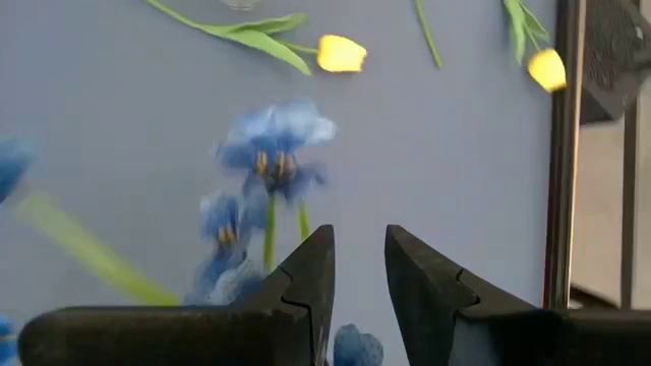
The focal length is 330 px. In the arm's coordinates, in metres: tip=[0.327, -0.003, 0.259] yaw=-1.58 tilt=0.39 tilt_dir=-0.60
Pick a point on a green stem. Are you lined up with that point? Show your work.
Green stem: at (439, 64)
Spot straight below the gripper: (285, 193)
Gap right in the image ≈ 0.185 m
Gap up in the image ≈ 0.156 m
Image right, in the arm's axes = (cos(yaw), sin(yaw)) = (cos(-1.58), sin(-1.58)) = (-0.009, -1.000)
Image up, in the arm's axes = (-sin(yaw), cos(yaw)) = (1.000, -0.009)
Move = gap right · image right + gap up · image up = 0.185 · (-0.009, -1.000) + 0.156 · (1.000, -0.009) = (0.154, -0.186) m
New position = tip + move = (0.327, -0.003) + (0.154, -0.186) = (0.481, -0.189) m
Length of the move = √(0.154² + (-0.186)²) = 0.241 m
Lined up (within 0.02 m)? 0.241 ≥ 0.02, so no
